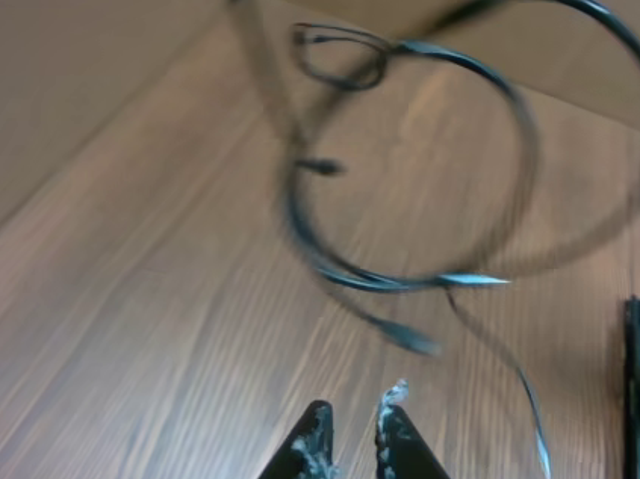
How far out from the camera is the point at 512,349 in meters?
0.564

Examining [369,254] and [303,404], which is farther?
[369,254]

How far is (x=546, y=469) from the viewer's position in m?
0.489

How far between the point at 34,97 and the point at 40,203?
0.122 metres

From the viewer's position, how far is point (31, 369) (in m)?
0.501

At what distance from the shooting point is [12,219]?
1.959 feet

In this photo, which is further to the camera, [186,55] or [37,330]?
[186,55]

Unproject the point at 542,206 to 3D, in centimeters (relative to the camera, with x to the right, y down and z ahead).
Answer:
(33.0, -5.0, 70.5)

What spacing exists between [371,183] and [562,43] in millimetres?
432

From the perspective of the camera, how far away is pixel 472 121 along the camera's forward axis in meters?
0.799

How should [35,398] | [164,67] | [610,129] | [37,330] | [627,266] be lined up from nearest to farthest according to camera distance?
1. [35,398]
2. [37,330]
3. [627,266]
4. [164,67]
5. [610,129]

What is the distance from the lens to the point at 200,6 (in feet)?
2.701

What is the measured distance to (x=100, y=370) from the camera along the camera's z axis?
506 millimetres

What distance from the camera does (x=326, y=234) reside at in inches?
24.86

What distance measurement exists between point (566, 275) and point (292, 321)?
0.374m

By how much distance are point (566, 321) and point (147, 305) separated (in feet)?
1.647

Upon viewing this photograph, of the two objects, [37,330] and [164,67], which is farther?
[164,67]

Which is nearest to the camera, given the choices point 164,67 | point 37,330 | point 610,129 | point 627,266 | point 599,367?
point 37,330

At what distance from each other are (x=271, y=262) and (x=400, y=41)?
0.539 meters

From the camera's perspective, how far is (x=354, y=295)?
58.5 centimetres

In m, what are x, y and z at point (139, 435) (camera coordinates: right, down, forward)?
(-0.169, 0.186, 0.474)

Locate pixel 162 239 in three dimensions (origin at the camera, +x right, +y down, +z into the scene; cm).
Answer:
(-18.5, 0.0, 60.2)

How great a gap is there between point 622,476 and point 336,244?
0.413 meters
